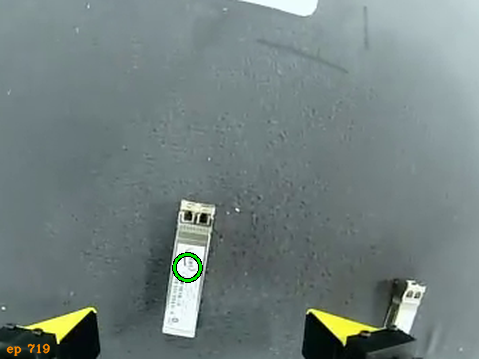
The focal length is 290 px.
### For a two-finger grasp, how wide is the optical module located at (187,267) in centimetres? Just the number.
1.4

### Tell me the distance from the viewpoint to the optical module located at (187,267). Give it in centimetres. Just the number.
11.4

